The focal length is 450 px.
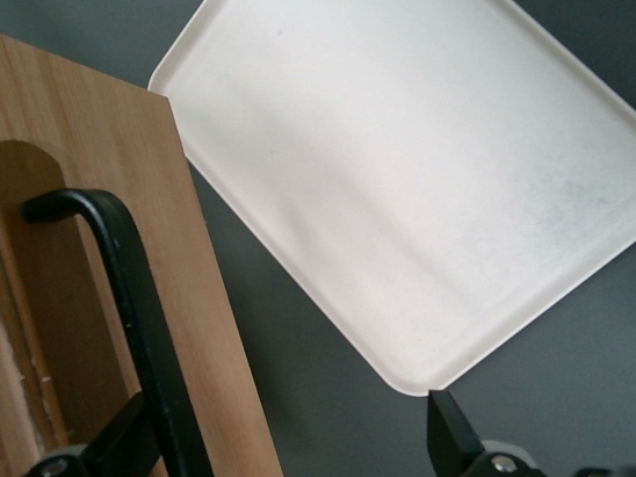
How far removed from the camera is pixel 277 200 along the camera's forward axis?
400 millimetres

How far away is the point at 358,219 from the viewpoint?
0.379 meters

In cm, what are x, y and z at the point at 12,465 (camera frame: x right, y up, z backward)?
(-8.7, -6.5, -12.6)

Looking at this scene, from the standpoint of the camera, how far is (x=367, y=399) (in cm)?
39.5

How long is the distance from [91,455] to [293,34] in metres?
0.359

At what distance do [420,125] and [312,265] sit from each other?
0.148m

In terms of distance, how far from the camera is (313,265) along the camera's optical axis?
395 millimetres

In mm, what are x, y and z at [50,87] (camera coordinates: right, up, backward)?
(-107, 60, -179)

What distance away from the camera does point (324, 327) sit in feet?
1.315

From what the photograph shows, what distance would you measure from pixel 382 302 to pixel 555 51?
22.8cm

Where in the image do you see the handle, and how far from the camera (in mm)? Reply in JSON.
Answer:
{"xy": [134, 302], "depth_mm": 125}

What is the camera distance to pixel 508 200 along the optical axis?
1.116ft

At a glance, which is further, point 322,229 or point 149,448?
point 322,229

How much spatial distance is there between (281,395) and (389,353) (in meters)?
0.116

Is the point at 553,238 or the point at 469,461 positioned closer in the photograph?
the point at 469,461

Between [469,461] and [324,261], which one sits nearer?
[469,461]

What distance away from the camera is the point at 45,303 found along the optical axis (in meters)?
0.144

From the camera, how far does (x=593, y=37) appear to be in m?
0.313
